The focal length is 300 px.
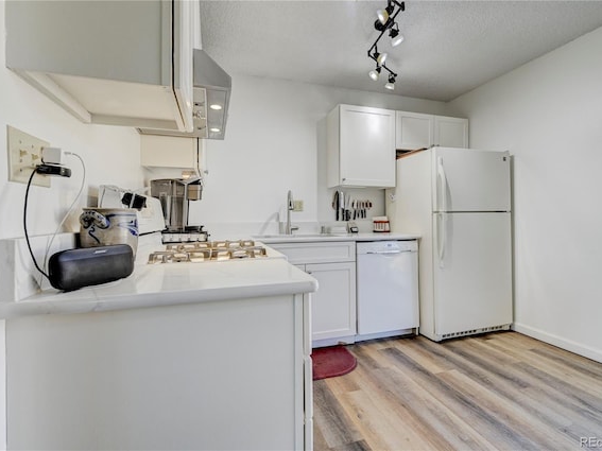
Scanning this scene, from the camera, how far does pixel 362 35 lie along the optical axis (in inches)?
84.7

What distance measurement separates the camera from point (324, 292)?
235 centimetres

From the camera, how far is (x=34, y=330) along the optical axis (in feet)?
2.20

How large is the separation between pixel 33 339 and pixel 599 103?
3244mm

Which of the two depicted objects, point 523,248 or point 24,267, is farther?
point 523,248

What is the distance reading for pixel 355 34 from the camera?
7.03ft

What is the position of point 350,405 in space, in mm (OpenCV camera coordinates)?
(274, 982, 1619)

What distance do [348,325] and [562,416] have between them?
1.32 metres

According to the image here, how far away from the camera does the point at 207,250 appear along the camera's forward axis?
1.33 m

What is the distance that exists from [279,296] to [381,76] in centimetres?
267

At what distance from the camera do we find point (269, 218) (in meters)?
2.84

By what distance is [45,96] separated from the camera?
33.1 inches

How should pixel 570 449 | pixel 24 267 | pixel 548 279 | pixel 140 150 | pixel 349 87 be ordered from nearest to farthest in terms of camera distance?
pixel 24 267 → pixel 570 449 → pixel 140 150 → pixel 548 279 → pixel 349 87

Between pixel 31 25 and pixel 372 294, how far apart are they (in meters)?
2.36

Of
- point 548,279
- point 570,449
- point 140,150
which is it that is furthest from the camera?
point 548,279

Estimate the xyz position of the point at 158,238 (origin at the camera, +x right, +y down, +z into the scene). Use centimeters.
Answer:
(-91, 8, 194)

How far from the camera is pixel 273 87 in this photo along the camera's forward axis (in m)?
2.87

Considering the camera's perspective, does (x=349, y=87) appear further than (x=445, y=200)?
Yes

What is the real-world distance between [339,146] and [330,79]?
0.70 metres

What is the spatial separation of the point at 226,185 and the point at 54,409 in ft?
7.27

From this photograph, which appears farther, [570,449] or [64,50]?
[570,449]

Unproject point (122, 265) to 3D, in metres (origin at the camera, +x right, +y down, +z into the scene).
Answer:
(-0.50, 0.11, 0.85)

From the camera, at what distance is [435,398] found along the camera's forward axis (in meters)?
1.65
